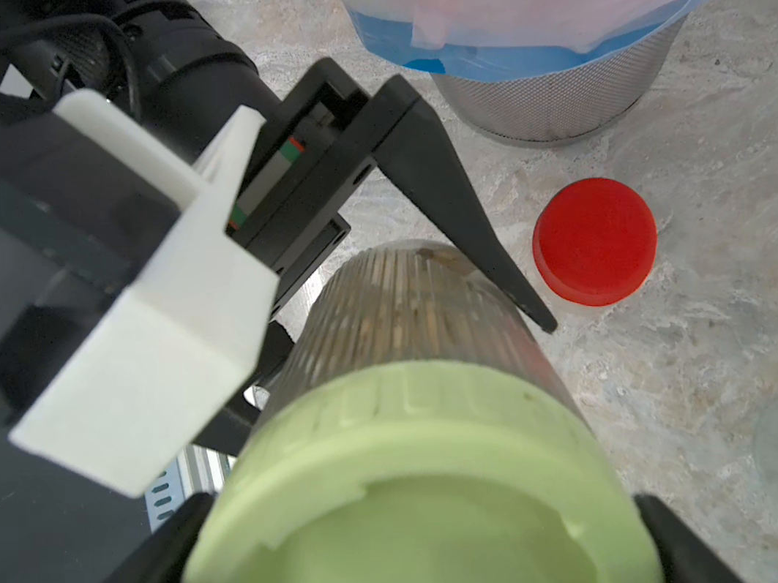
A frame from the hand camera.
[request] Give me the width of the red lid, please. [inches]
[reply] 3 inches
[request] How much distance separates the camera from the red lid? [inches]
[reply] 11 inches
